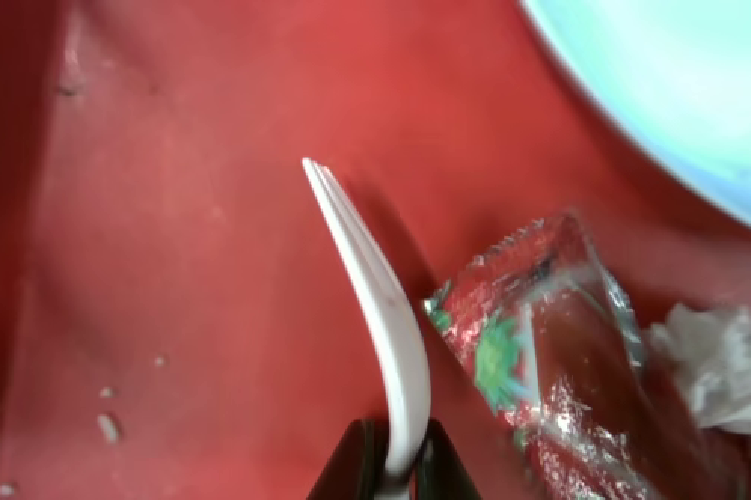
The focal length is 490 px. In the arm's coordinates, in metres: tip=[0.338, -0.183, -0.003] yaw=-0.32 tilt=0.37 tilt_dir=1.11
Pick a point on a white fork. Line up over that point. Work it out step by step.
White fork: at (388, 310)
Spot straight below the gripper: (396, 444)
Offset right in the image ≈ -0.002 m
Offset up in the image ≈ 0.027 m
Image right, in the arm's axes = (cos(yaw), sin(yaw)) = (cos(-0.32), sin(-0.32)) = (0.949, -0.315)
Image up, in the arm's axes = (-sin(yaw), cos(yaw)) = (0.315, 0.949)
Move = offset right × image right + offset up × image up = -0.002 × (0.949, -0.315) + 0.027 × (0.315, 0.949) = (0.007, 0.026) m
Goal = tip + move = (0.338, -0.183) + (0.007, 0.026) = (0.345, -0.157) m
Length of the move = √(0.007² + 0.026²) = 0.027 m
Already lined up (within 0.02 m)? 0.027 ≥ 0.02, so no
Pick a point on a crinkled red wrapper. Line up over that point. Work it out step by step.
Crinkled red wrapper: at (649, 481)
Spot straight below the gripper: (396, 444)
Offset right in the image ≈ 0.039 m
Offset up in the image ≈ 0.002 m
Image right, in the arm's axes = (cos(yaw), sin(yaw)) = (cos(-0.32), sin(-0.32)) = (0.949, -0.315)
Image up, in the arm's axes = (-sin(yaw), cos(yaw)) = (0.315, 0.949)
Move = offset right × image right + offset up × image up = 0.039 × (0.949, -0.315) + 0.002 × (0.315, 0.949) = (0.038, -0.010) m
Goal = tip + move = (0.338, -0.183) + (0.038, -0.010) = (0.376, -0.193) m
Length of the move = √(0.038² + (-0.010)²) = 0.039 m
Already lined up (within 0.02 m)? 0.039 ≥ 0.02, so no
